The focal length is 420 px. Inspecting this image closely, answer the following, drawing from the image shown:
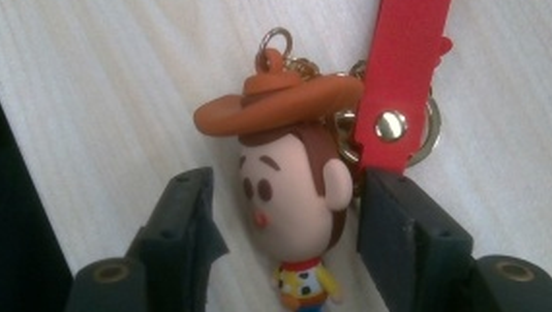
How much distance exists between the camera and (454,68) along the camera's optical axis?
124 millimetres

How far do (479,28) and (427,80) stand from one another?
0.030m

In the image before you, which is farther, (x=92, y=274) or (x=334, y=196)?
(x=334, y=196)

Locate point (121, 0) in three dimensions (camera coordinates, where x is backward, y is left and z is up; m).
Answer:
(-0.127, 0.047, 0.047)

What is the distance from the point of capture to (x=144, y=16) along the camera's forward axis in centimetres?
12.6

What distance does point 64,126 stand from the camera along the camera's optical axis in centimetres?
12.4

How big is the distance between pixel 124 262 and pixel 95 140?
67 millimetres

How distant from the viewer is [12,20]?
0.415 ft

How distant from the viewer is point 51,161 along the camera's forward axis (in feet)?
0.403

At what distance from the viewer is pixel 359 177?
0.100 meters

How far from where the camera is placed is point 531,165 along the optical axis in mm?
122

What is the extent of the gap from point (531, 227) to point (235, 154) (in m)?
0.085

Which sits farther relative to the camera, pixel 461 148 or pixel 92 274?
pixel 461 148

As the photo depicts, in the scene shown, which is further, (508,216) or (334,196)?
(508,216)

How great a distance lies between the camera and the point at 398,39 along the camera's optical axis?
0.362 feet

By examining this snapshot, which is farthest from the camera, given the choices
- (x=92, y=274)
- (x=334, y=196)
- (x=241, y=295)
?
(x=241, y=295)

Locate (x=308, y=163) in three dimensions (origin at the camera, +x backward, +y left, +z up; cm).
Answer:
(-10.0, -0.8, -0.2)

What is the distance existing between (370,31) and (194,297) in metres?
0.089

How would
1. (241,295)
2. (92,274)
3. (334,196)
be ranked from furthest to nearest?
(241,295) → (334,196) → (92,274)

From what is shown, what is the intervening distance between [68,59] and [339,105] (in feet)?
0.275

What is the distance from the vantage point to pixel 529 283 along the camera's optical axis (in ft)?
0.214

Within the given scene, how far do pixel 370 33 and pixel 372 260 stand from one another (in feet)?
0.222

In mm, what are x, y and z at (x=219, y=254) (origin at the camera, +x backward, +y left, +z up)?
(-117, 16, -28)
